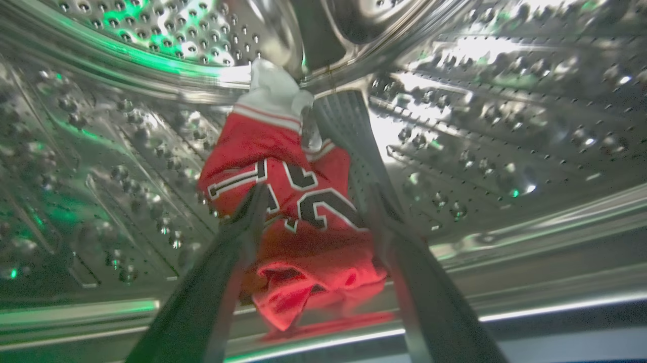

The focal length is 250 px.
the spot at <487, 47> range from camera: 25.4 cm
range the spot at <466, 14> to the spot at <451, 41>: 2.9 cm
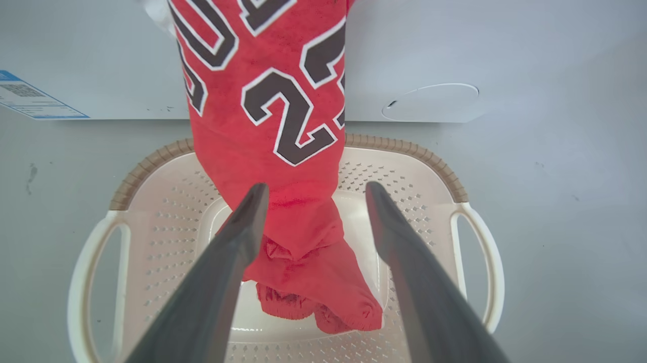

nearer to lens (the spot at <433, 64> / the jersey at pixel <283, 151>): the jersey at pixel <283, 151>
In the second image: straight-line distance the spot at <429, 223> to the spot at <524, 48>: 17.8 cm
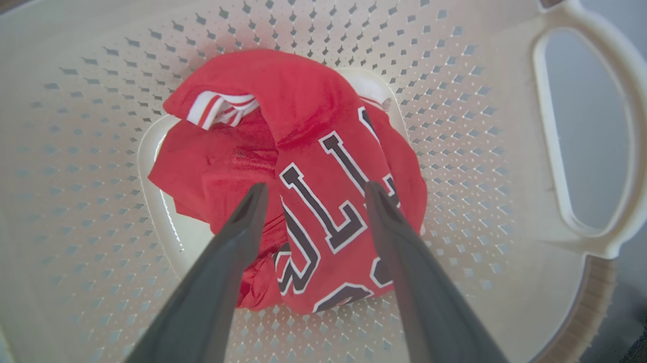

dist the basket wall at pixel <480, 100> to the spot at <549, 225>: 8.1 cm
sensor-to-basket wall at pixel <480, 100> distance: 15.3 cm
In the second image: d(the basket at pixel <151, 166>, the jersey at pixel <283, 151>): 10.7 cm
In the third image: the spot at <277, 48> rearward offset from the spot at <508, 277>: 3.0 cm
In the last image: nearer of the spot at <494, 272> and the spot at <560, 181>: the spot at <560, 181>
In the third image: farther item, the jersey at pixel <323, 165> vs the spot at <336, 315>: the spot at <336, 315>
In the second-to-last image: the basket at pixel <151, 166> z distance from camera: 19.6 cm
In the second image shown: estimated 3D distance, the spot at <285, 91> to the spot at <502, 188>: 41.7 cm
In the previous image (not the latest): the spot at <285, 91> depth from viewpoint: 15.3 cm
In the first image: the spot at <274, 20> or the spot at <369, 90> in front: the spot at <274, 20>
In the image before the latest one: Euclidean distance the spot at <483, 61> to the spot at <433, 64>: 4.6 cm
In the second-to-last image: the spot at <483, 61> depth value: 22.2 cm
